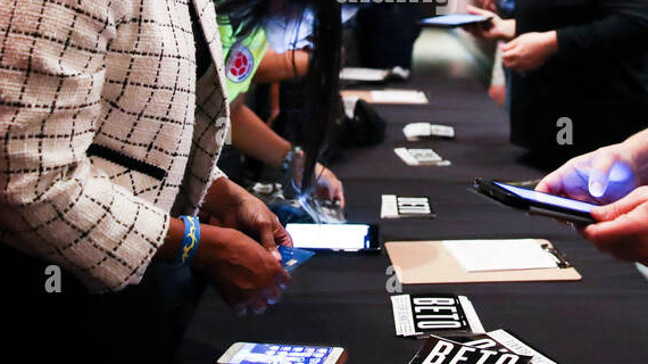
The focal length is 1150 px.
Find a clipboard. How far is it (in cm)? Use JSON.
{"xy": [454, 272], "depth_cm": 179.7}
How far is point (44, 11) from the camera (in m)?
1.199
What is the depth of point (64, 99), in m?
1.207
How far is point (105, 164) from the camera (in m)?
1.301
